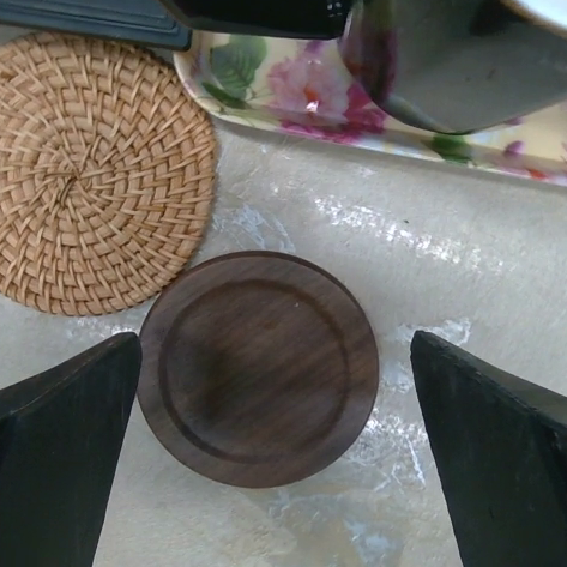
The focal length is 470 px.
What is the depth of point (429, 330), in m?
0.18
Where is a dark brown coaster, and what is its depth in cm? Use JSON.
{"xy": [258, 366], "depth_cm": 17.3}
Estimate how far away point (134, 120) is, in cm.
16.2
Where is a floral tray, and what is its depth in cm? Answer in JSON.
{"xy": [558, 160], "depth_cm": 16.8}
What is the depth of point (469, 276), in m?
0.18
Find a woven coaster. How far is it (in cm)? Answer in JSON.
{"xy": [74, 172], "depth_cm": 16.3}
